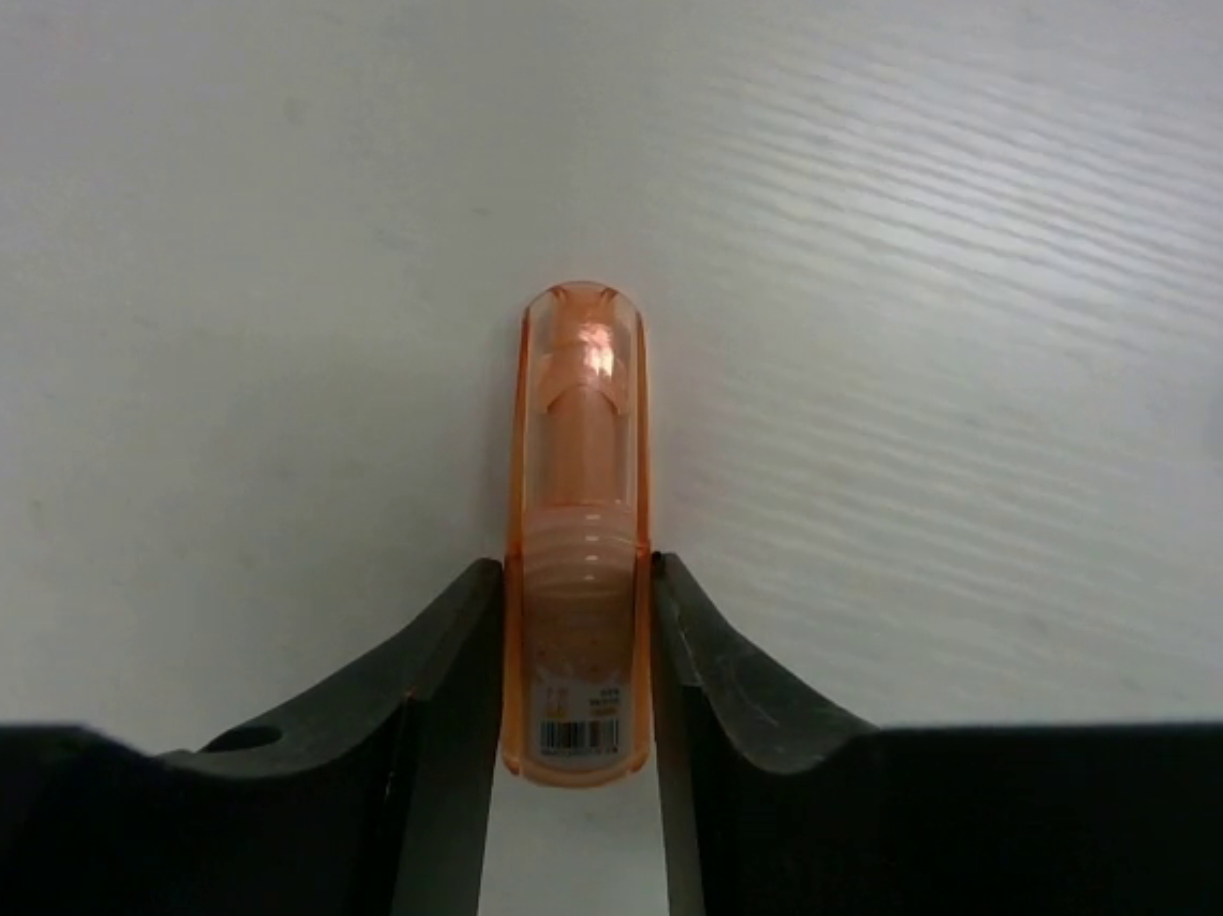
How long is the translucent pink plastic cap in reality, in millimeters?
88 mm
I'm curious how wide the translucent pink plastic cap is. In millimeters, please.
24 mm
